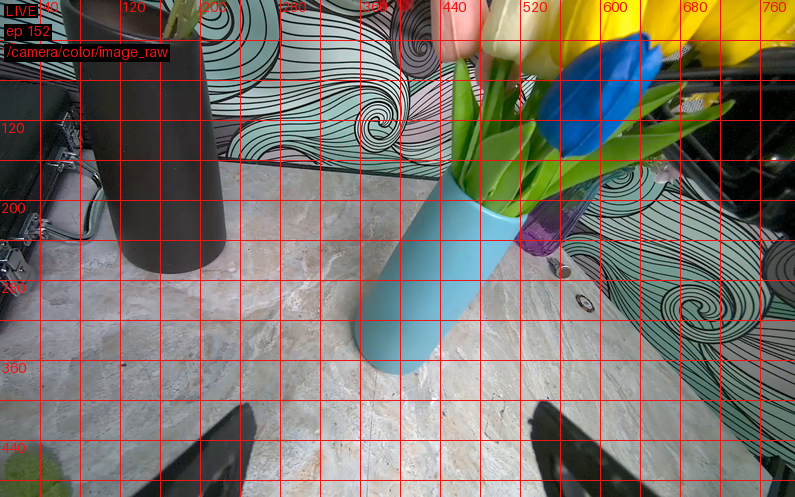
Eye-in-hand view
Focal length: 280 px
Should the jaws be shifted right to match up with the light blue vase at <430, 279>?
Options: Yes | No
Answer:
Yes
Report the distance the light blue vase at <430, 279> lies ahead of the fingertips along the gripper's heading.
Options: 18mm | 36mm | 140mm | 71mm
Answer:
140mm
